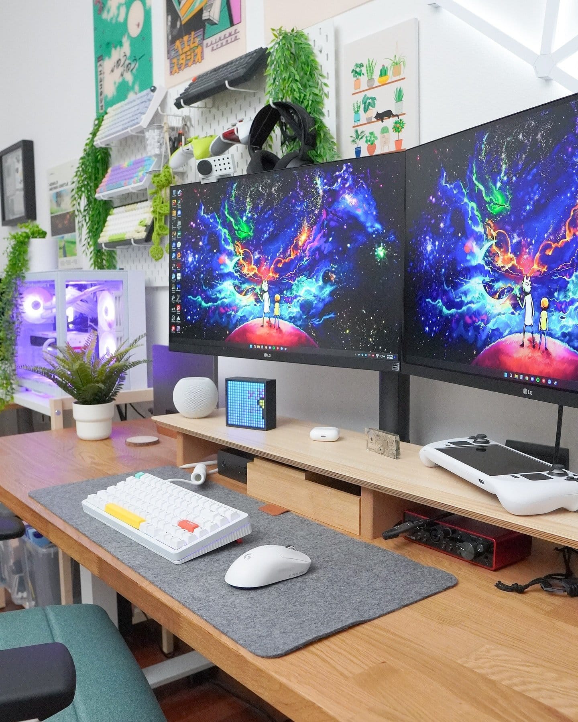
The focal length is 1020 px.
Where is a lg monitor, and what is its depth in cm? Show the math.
Location: (292, 263)
Edges: (171, 283), (401, 248)
Span in pixels = √((401 - 171)² + (283 - 248)²) = 233 px
Actual span ≈ 46.3 cm
Distance from the camera = focal length × actual span / span in pixels = 1020 × 46.3 / 233 = 202.7 cm
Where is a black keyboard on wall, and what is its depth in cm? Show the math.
Location: (222, 76)
Edges: (175, 102), (266, 54)
Span in pixels = √((266 - 175)² + (102 - 54)²) = 103 px
Actual span ≈ 25.1 cm
Distance from the camera = focal length × actual span / span in pixels = 1020 × 25.1 / 103 = 248.6 cm
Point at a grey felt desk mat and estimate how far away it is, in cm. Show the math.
Location: (279, 605)
Edges: (30, 495), (452, 585)
Span in pixels = √((452 - 30)² + (585 - 495)²) = 431 px
Actual span ≈ 65.5 cm
Distance from the camera = focal length × actual span / span in pixels = 1020 × 65.5 / 431 = 155.0 cm
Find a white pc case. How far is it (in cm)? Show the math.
Location: (78, 317)
Edges: (19, 336), (143, 302)
Span in pixels = √((143 - 19)² + (336 - 302)²) = 129 px
Actual span ≈ 38.5 cm
Distance from the camera = focal length × actual span / span in pixels = 1020 × 38.5 / 129 = 304.4 cm
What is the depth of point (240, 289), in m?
2.143
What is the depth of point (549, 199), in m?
1.549
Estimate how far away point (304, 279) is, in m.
2.014
